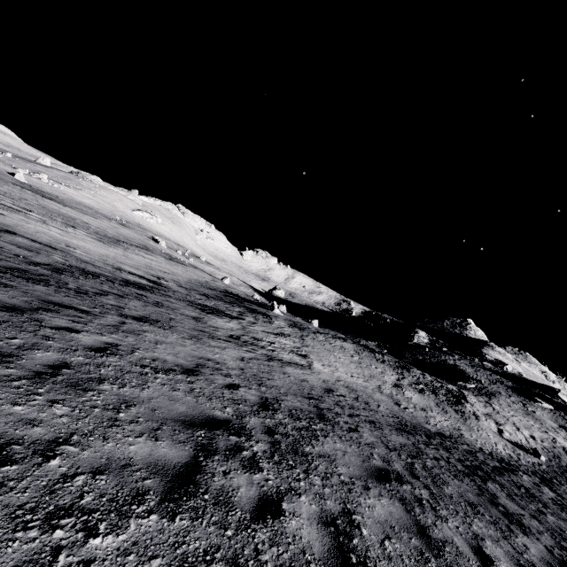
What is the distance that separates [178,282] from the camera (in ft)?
84.9

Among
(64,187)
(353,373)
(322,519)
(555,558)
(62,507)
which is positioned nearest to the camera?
(62,507)

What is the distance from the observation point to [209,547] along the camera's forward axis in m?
2.79

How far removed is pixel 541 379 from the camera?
58.4 m

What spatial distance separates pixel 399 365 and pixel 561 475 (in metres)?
12.6

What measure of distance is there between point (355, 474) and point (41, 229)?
23.1 meters

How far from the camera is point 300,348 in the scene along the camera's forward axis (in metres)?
20.2

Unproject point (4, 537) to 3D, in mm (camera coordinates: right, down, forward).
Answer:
(-2106, 1918, 2143)

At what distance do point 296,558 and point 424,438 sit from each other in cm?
1122

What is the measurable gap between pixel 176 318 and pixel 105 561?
11353 mm

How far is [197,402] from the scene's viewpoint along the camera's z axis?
5840 millimetres

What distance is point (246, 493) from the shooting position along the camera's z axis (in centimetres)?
382

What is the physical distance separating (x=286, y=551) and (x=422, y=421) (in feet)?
49.9

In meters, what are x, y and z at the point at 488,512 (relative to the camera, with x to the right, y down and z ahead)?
(4.97, 5.55, 6.88)

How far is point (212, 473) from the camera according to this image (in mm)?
3898

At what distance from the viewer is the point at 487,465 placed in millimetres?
11953

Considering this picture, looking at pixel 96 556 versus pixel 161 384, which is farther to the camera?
pixel 161 384

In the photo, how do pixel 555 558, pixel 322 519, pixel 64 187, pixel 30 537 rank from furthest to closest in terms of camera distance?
pixel 64 187 → pixel 555 558 → pixel 322 519 → pixel 30 537

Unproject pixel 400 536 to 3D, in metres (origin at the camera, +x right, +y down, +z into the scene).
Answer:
(1.81, 3.90, 4.38)

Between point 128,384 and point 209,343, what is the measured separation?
20.3 feet

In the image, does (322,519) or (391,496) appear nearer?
(322,519)

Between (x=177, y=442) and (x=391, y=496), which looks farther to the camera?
(x=391, y=496)

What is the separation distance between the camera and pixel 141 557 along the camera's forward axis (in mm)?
2428
